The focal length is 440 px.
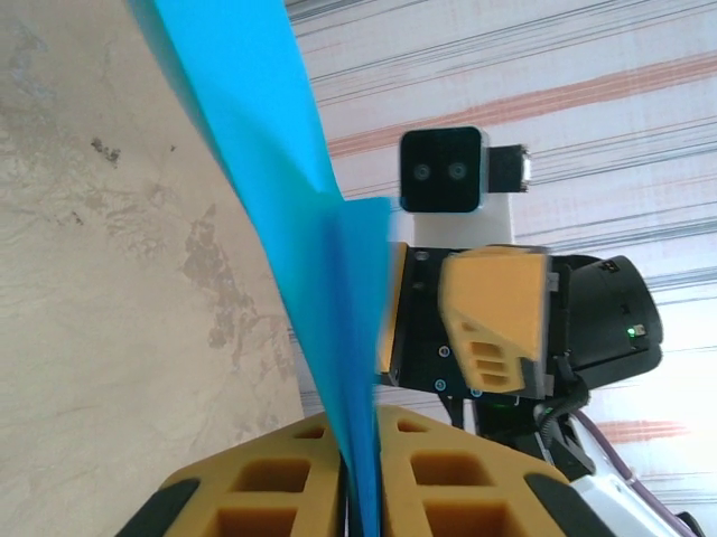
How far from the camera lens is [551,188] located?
0.651 meters

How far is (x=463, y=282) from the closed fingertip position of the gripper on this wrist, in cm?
5.2

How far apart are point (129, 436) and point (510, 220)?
1.076 feet

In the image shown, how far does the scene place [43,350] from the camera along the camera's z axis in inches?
11.23

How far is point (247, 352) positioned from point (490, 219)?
421 millimetres

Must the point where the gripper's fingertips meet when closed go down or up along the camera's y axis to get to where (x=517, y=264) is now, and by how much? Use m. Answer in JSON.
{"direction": "up", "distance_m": 0.035}

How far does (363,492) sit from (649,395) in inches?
29.47

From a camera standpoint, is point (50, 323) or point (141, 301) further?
point (141, 301)

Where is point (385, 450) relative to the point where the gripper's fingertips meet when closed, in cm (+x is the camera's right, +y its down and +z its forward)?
(0.4, -0.4, -2.2)

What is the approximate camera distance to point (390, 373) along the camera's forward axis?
19.4 centimetres

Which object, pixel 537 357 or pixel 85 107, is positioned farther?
pixel 85 107

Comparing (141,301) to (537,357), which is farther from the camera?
(141,301)

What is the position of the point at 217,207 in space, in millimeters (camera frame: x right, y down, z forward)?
(-168, -72, 540)

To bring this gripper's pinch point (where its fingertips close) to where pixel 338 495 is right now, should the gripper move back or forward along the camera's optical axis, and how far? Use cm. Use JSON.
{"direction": "back", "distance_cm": 3.0}

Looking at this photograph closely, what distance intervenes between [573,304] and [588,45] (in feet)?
1.812

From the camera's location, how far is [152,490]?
359 millimetres

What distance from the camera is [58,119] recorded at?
1.074 feet

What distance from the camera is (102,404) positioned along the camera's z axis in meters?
0.325

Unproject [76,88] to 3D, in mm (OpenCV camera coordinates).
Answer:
(-223, -143, 348)

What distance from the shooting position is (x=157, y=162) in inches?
17.23

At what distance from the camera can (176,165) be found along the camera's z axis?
0.467 metres

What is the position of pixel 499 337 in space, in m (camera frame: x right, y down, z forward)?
(0.042, 0.021, 0.126)

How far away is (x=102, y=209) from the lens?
35.6 cm

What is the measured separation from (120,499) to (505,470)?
36.0cm

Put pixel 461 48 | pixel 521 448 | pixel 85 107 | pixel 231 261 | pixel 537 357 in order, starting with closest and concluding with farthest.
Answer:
pixel 537 357 < pixel 521 448 < pixel 85 107 < pixel 231 261 < pixel 461 48

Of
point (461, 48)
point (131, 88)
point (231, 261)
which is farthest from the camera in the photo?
point (461, 48)

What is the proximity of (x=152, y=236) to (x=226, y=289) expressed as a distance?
5.34 inches
